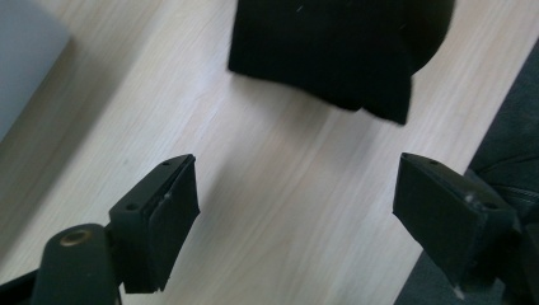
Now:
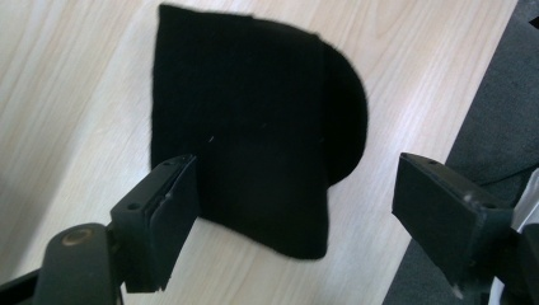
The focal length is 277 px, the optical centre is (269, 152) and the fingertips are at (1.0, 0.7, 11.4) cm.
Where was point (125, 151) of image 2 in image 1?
[201, 37]
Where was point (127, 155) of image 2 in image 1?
[203, 41]
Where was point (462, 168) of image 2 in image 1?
[503, 141]
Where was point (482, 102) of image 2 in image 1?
[533, 70]
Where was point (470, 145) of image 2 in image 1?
[516, 115]
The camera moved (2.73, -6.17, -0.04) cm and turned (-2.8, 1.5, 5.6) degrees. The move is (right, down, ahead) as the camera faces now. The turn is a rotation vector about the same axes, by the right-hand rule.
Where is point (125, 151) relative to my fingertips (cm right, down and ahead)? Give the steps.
Same point in image 1: (201, 37)
Lens distortion: small
Without the rotation = (201, 37) rotated by (2.8, -1.5, -5.6) degrees = (180, 28)
Disparity in y = 28 − 151 = -123 px
Pixels from centre = 28 − 152 = -124 px
Depth = (focal length × move down − pixels from centre × move ahead) / disparity = (277 × (-6.17) − (-124) × (-0.04)) / (-123) = (-1709.09 − 4.96) / (-123) = -1714.05 / (-123) = 13.9 cm
Right of the camera = (x − centre x) × depth / focal length = (125 − 269) × 13.9 / 277 = -7.2 cm
Down from the camera = (y − centre y) × depth / focal length = (151 − 152) × 13.9 / 277 = -0.1 cm
From the fingertips = (right, down, depth) − fingertips = (-7.2, -0.1, 13.9) − (1.0, 0.7, 11.4) = (-8.2, -0.8, 2.5) cm
Would closing now pinch that exact spot? no
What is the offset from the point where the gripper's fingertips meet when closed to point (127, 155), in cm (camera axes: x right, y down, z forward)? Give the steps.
Same point in image 1: (203, 41)
Lens distortion: small
Without the rotation = (203, 41) rotated by (2.8, -1.5, -5.6) degrees = (182, 32)
Disparity in y = 32 − 155 = -123 px
Pixels from centre = 32 − 152 = -120 px
Depth = (focal length × move down − pixels from centre × move ahead) / disparity = (277 × (-6.17) − (-120) × (-0.04)) / (-123) = (-1709.09 − 4.8) / (-123) = -1713.89 / (-123) = 13.9 cm
Right of the camera = (x − centre x) × depth / focal length = (127 − 269) × 13.9 / 277 = -7.1 cm
Down from the camera = (y − centre y) × depth / focal length = (155 − 152) × 13.9 / 277 = 0.2 cm
From the fingertips = (right, down, depth) − fingertips = (-7.1, 0.2, 13.9) − (1.0, 0.7, 11.4) = (-8.1, -0.5, 2.5) cm
Would closing now pinch that exact spot? no
